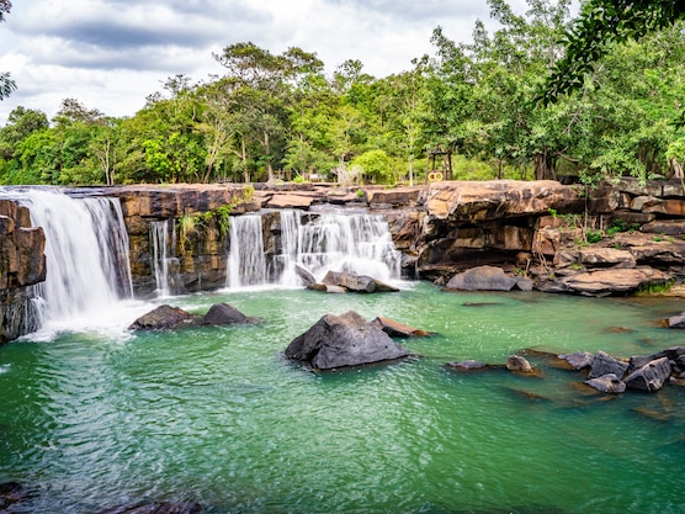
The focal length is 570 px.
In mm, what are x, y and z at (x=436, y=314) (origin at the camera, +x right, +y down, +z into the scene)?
(2754, 1694, 16767)

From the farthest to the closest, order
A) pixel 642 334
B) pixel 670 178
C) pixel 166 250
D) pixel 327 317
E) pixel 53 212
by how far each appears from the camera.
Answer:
pixel 670 178, pixel 166 250, pixel 53 212, pixel 642 334, pixel 327 317

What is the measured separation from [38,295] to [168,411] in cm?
831

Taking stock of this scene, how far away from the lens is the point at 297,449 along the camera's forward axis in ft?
26.5

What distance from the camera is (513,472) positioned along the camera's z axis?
745 centimetres

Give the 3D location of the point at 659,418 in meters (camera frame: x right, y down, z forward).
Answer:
(4.96, 2.52, 9.04)

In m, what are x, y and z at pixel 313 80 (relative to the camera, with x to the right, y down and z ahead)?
(-2.60, -15.74, 50.92)

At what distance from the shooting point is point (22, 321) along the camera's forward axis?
14.3 metres

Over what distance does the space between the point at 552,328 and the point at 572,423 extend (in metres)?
6.43

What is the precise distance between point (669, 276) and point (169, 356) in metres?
16.8

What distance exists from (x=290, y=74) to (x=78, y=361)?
4222cm

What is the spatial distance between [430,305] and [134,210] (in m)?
10.7

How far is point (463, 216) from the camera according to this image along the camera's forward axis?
2148 cm

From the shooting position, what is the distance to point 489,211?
21.5 m

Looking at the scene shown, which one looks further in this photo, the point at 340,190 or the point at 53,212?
the point at 340,190

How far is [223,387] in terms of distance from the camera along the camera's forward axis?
1056 cm

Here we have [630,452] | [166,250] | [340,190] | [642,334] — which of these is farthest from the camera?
[340,190]

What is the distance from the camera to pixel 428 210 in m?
22.0

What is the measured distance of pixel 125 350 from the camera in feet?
42.8

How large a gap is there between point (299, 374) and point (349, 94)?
4312 centimetres

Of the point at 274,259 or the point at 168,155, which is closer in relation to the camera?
the point at 274,259

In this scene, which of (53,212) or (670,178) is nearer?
(53,212)

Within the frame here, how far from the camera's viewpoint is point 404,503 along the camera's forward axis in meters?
6.66
